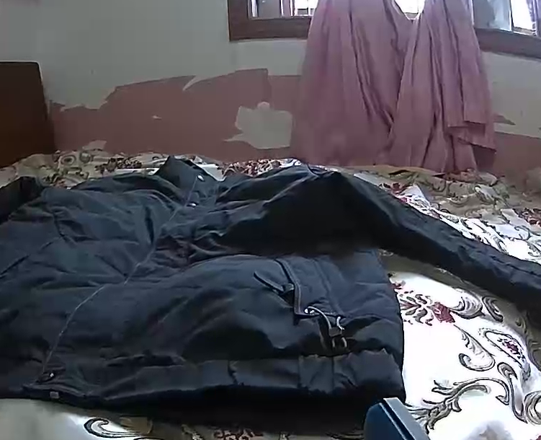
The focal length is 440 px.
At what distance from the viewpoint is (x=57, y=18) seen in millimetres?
1635

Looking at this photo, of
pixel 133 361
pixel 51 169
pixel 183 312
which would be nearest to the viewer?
pixel 133 361

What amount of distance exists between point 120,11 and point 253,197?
1.33 meters

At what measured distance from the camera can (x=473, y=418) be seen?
0.905ft

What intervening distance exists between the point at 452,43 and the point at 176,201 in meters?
1.06

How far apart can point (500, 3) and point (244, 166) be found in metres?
1.08

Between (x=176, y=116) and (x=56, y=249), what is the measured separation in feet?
4.09

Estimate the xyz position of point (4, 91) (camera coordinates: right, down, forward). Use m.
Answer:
(-0.998, -0.539, 1.456)

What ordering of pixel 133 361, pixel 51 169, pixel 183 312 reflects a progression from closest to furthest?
pixel 133 361 → pixel 183 312 → pixel 51 169

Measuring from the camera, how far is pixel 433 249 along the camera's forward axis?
0.50 metres

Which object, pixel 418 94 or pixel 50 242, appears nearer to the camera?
pixel 50 242

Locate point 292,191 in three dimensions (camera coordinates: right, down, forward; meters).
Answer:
(0.030, -0.038, 0.588)

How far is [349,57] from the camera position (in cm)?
136.3

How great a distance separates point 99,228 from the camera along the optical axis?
1.887 ft

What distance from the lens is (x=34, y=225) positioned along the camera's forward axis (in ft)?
1.76

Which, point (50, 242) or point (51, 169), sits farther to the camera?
point (51, 169)

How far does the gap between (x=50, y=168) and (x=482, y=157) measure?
152.0 centimetres

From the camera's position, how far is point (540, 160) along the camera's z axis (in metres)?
1.30

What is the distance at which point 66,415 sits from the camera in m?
0.26

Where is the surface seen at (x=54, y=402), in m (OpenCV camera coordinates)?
(-0.150, 0.128, 0.267)

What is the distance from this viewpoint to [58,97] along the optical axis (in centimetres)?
173.2

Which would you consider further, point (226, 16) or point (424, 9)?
point (226, 16)

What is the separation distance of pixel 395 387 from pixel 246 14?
1.49m
